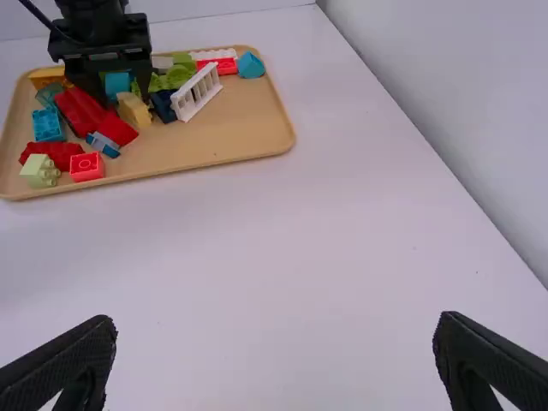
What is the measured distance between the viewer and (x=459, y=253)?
374mm

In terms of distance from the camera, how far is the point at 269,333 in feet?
1.035

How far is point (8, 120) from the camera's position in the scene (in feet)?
1.498

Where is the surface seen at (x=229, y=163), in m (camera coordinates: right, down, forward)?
(-0.059, -0.060, 0.438)

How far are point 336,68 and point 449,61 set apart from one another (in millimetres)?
193

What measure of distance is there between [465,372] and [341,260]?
0.283m

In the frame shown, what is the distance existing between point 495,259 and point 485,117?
6.78 inches

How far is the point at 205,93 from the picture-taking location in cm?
49.9

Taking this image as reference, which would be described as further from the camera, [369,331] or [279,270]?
[279,270]

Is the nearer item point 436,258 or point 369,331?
point 369,331

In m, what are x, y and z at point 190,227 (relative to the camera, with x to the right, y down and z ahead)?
(-0.096, 0.020, 0.380)

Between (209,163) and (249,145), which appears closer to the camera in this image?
(209,163)

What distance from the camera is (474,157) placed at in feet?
1.423

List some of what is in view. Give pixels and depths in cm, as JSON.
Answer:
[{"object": "small bright-red studded brick", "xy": [86, 167], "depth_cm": 39.3}, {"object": "pale-green brick", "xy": [42, 169], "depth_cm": 38.3}]

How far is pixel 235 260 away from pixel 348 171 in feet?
0.624

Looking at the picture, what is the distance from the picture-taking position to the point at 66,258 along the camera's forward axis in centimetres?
35.2

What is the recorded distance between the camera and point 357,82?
0.555 metres

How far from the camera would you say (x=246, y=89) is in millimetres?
528
